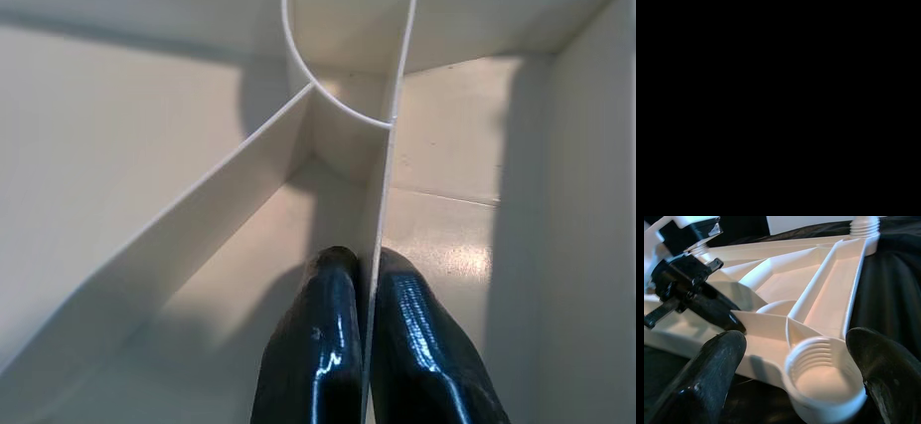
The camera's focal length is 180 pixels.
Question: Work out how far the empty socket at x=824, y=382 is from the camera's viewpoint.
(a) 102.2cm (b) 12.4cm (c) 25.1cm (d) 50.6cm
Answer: b

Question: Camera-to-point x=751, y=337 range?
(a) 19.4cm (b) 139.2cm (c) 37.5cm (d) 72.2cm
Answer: a

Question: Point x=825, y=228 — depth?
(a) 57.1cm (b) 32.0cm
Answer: a

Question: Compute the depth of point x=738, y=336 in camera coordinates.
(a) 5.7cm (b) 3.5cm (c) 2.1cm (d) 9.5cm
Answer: d

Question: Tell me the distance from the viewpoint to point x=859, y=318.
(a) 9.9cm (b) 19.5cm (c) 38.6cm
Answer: b

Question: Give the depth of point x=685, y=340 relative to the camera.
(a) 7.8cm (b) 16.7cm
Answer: b

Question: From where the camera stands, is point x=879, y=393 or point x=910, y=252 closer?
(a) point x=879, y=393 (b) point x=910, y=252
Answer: a

